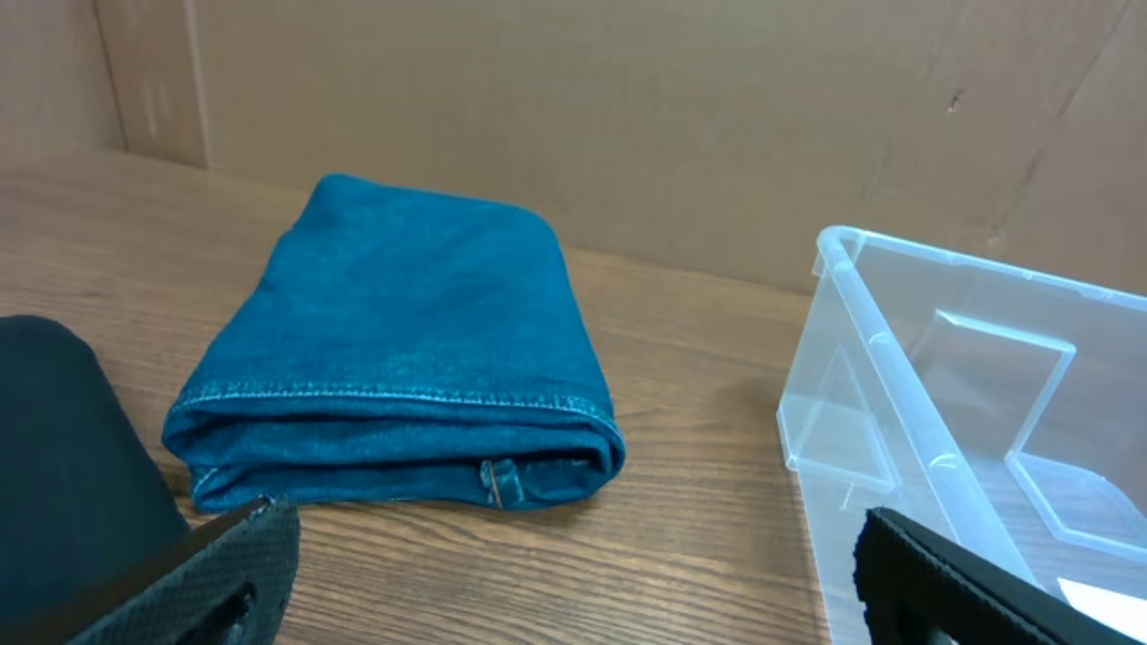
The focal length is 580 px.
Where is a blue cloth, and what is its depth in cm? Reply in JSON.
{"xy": [396, 382], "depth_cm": 28.0}
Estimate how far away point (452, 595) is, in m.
0.26
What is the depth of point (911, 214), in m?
0.58
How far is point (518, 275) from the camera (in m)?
0.41
